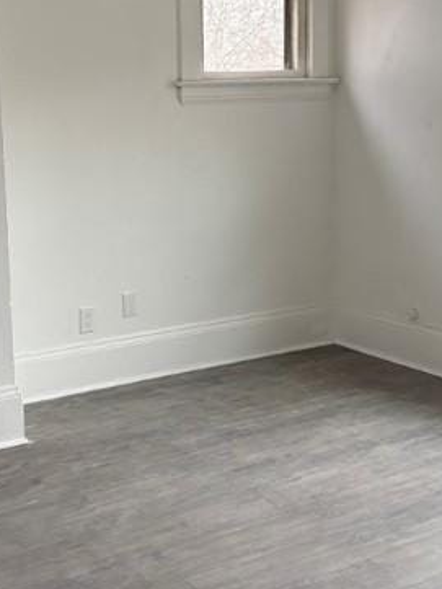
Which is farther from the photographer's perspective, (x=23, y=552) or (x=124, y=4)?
(x=124, y=4)

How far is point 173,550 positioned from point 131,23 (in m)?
2.54

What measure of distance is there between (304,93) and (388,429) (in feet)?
6.39

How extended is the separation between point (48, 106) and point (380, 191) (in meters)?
1.85

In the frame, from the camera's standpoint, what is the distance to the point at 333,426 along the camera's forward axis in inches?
163

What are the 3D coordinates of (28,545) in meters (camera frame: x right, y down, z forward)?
(-0.62, 0.81, 3.05)

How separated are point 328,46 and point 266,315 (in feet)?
4.95

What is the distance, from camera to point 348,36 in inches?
200

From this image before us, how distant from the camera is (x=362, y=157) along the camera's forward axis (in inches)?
202

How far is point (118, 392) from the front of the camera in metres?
4.57

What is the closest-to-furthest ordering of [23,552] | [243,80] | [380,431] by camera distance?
[23,552] → [380,431] → [243,80]

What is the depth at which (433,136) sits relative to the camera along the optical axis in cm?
469

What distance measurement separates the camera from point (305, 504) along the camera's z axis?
337 centimetres

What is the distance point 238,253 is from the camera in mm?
5029

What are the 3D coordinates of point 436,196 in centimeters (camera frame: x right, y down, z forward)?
(106, -49, 472)

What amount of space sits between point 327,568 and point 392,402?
159cm

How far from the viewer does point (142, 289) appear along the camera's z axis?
4712mm

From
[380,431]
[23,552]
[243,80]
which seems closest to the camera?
[23,552]

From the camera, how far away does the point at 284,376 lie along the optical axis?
4823mm

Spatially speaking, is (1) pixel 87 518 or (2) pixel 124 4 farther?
(2) pixel 124 4

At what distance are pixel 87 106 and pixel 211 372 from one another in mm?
1502

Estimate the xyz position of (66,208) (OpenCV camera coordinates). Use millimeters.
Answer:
(-733, -409, 4395)

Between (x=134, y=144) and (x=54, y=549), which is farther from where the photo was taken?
(x=134, y=144)
